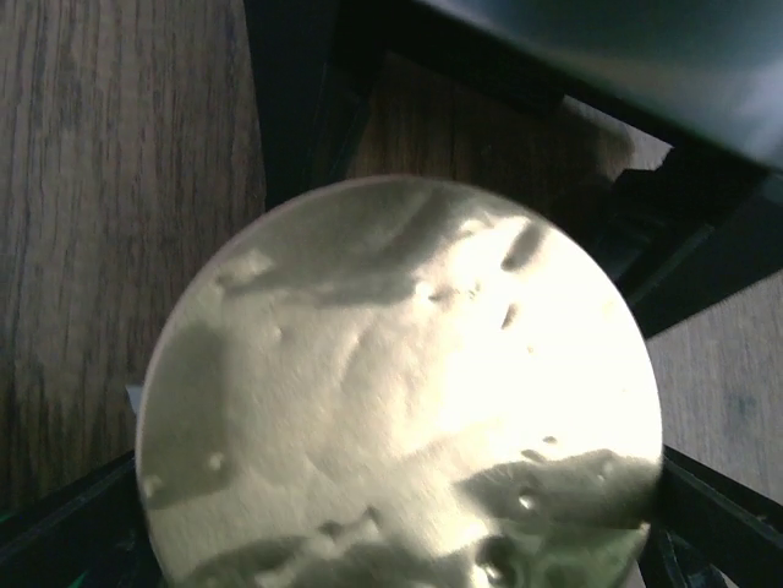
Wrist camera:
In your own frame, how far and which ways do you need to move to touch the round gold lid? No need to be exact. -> The round gold lid is 0 centimetres right, 3 centimetres up and 1 centimetre back.
